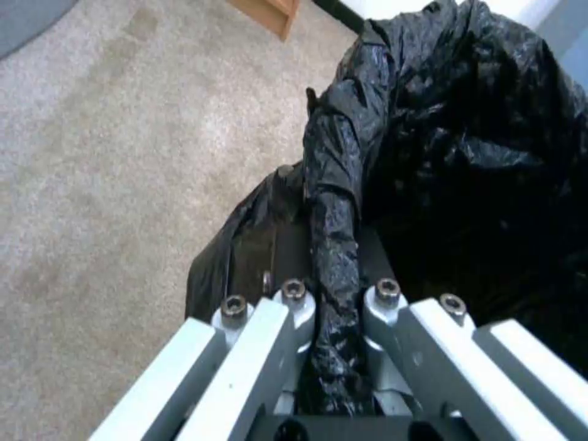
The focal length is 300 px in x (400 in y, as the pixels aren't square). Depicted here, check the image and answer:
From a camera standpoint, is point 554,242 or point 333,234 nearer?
point 333,234

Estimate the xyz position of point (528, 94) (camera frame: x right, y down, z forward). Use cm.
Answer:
(13.0, -5.2, 16.4)

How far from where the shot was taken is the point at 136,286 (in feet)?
1.25

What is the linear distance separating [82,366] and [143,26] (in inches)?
19.96

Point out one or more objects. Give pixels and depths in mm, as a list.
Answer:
- trash bin [465,154]: 184 mm

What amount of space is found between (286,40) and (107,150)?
57.3cm

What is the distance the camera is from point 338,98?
12.1cm

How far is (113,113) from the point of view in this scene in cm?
47.9

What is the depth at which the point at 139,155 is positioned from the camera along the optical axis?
0.47m

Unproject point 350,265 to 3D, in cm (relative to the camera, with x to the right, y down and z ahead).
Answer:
(1.7, 1.1, 9.3)

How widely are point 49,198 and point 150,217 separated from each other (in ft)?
0.39

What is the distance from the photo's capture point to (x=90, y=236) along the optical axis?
38.2 centimetres

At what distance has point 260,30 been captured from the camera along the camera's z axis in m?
0.81

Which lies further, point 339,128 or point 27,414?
point 27,414

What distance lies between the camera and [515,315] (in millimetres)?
211

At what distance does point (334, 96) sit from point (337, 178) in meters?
0.03

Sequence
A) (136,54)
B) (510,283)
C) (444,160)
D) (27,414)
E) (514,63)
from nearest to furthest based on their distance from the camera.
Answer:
(514,63) < (444,160) < (510,283) < (27,414) < (136,54)

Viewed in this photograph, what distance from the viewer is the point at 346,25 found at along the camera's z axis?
3.676ft
